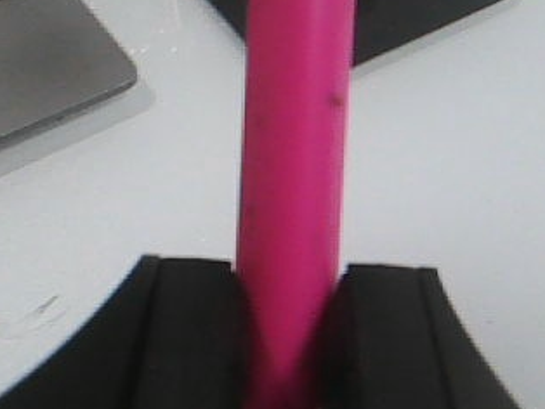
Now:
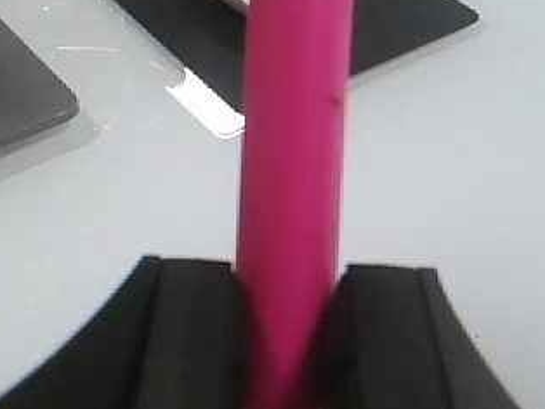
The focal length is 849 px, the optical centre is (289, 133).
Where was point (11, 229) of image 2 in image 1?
[79, 198]
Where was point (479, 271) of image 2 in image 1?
[499, 262]
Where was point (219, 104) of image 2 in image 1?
hidden
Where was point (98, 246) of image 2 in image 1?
[157, 220]
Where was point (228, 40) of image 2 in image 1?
hidden
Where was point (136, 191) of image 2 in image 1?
[190, 165]
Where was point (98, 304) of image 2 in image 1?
hidden
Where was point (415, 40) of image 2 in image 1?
[456, 15]
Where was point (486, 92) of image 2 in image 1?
[520, 76]
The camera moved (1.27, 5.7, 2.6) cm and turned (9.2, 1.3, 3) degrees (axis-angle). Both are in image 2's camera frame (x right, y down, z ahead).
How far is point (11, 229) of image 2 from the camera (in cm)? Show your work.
Same point in image 1: (79, 198)
Lens distortion: small
With the camera's turn undone = (79, 198) rotated by (-9.2, -1.3, -3) degrees = (60, 351)
Disparity in y = 351 - 229 = 122 px
Pixels from centre = 351 - 133 = 218 px
Depth = (focal length * move down - pixels from centre * move ahead) / disparity = (849 * 5.7 - 218 * 2.6) / 122 = (4839.3 - 566.8) / 122 = 4272.5 / 122 = 35.0 cm
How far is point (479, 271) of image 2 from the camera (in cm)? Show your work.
Same point in image 1: (499, 262)
Lens distortion: small
With the camera's turn undone = (499, 262) rotated by (-9.2, -1.3, -3) degrees = (496, 394)
Disparity in y = 394 - 271 = 123 px
Pixels from centre = 394 - 133 = 261 px
Depth = (focal length * move down - pixels from centre * move ahead) / disparity = (849 * 5.7 - 261 * 2.6) / 123 = (4839.3 - 678.6) / 123 = 4160.7 / 123 = 33.8 cm
